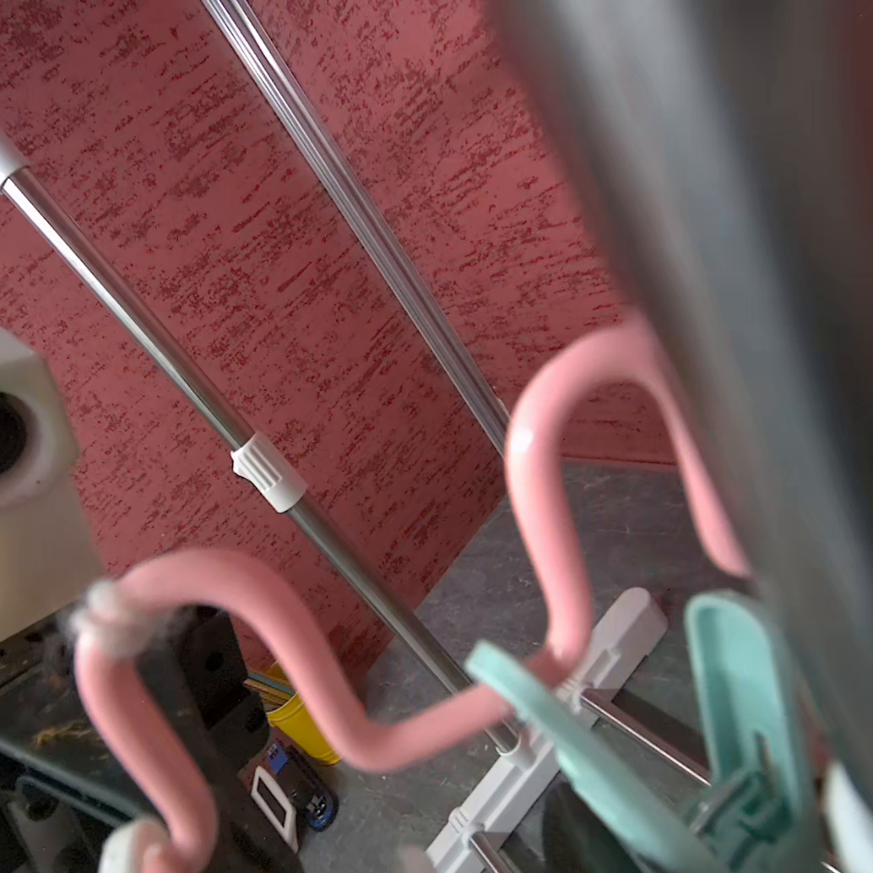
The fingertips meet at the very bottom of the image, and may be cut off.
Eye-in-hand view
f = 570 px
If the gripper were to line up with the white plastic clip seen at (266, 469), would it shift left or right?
Left
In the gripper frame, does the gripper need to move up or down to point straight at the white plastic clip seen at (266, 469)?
Down
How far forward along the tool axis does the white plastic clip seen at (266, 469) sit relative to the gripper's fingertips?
28.5 cm
